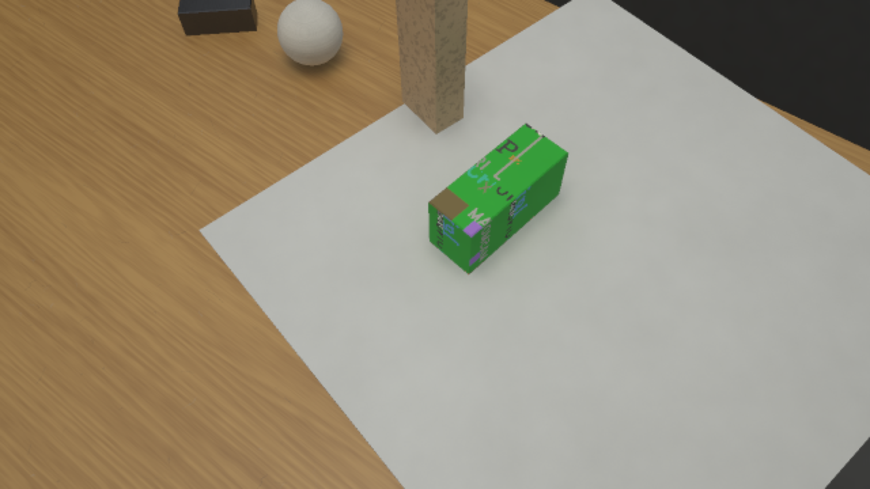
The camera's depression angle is 58°.
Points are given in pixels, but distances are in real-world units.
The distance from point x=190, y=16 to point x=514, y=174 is 30.4 cm.
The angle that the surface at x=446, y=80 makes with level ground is 90°.
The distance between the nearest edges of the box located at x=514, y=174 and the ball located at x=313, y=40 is 16.4 cm.
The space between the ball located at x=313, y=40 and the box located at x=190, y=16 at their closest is 3.3 cm.
